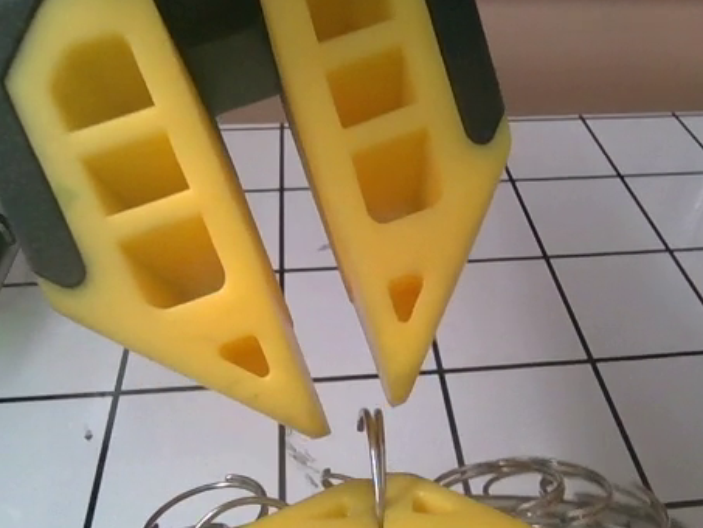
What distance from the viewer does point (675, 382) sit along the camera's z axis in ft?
1.24

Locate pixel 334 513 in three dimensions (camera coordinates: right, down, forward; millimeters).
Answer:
(-2, 33, 79)

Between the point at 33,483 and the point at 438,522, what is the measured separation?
32.7 centimetres

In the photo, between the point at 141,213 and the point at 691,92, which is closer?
the point at 141,213

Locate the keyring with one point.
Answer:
(373, 443)

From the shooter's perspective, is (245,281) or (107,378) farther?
(107,378)

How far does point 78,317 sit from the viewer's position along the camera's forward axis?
0.08 metres

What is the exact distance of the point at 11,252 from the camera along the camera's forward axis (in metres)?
0.47

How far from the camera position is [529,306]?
0.43 metres

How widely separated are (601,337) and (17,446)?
36.6 centimetres

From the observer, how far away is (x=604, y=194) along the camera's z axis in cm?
52.3

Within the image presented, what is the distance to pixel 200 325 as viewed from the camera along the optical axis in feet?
0.26

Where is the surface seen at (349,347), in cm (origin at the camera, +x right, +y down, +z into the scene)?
(-0.1, 5.4, 40.0)

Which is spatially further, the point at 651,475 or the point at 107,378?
the point at 107,378

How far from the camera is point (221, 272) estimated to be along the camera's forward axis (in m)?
0.09

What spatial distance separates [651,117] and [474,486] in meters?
0.46

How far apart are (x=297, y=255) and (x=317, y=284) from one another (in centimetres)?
3.6

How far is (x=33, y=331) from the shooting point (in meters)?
0.41
